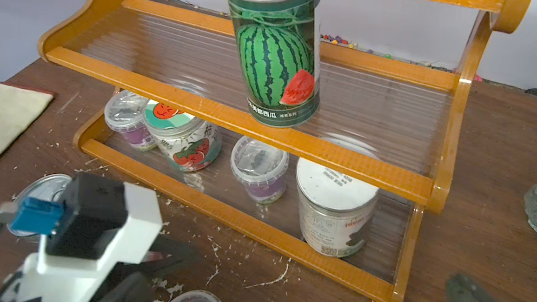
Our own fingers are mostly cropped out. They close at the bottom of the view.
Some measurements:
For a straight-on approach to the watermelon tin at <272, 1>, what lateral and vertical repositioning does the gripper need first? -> That's 1 inch to the left and 2 inches up.
